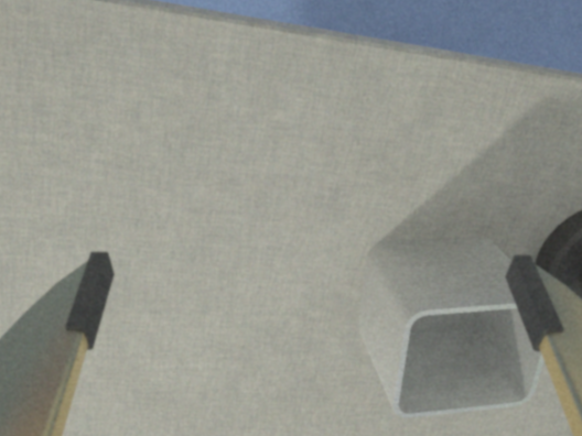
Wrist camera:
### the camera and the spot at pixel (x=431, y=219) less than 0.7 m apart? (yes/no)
yes

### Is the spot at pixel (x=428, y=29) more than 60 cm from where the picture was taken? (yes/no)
yes

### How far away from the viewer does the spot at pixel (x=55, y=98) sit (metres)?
0.312 m

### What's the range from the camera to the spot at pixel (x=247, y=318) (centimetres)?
40.2 cm

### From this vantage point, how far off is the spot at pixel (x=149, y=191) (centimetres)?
34.6 cm

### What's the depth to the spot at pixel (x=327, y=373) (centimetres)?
43.8 cm

